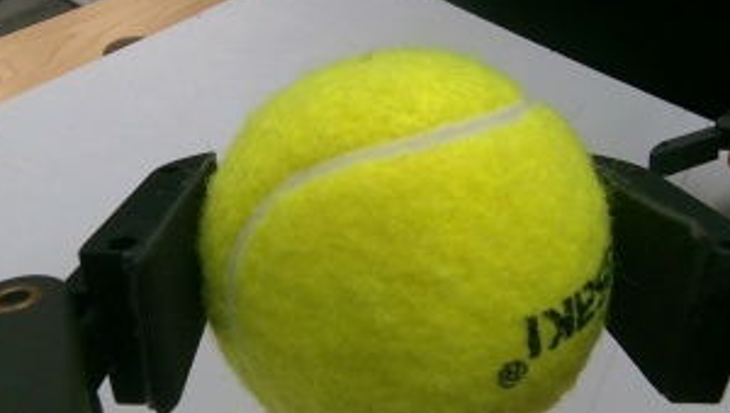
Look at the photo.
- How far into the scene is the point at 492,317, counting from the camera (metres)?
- 0.070 metres
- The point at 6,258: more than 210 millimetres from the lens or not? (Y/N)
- Y
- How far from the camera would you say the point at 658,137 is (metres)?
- 0.427 metres
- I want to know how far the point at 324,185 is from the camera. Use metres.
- 0.071 metres
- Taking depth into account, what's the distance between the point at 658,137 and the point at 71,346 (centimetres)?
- 46.0 centimetres
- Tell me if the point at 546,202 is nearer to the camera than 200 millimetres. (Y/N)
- Y
